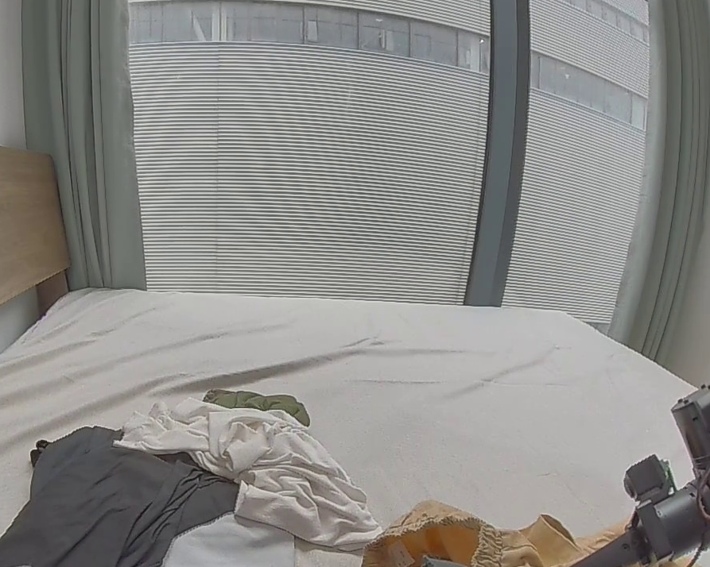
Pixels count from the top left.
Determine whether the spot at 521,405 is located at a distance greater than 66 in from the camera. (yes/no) No.
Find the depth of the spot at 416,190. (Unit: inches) Roughly 66.1 in.
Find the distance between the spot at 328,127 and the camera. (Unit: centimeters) Roughly 153.1 cm.
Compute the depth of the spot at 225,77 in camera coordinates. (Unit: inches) Roughly 54.6 in.
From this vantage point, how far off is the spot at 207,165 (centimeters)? Roughly 142.4 cm.
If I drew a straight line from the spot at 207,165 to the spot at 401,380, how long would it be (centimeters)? Roughly 105.0 cm.
